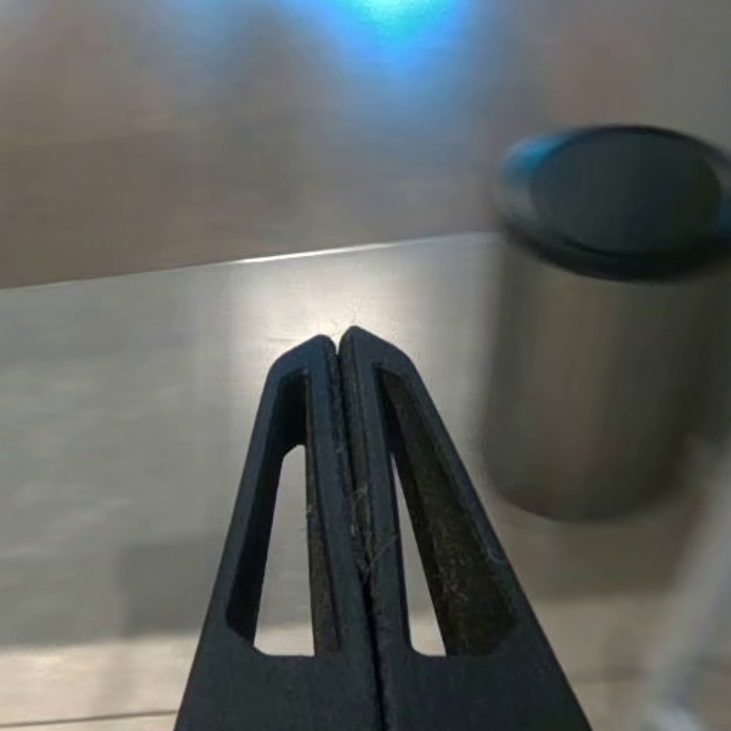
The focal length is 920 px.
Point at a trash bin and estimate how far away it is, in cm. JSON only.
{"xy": [627, 199], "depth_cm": 71.7}
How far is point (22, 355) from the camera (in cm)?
111.2
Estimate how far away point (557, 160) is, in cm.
76.0
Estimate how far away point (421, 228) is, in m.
1.179
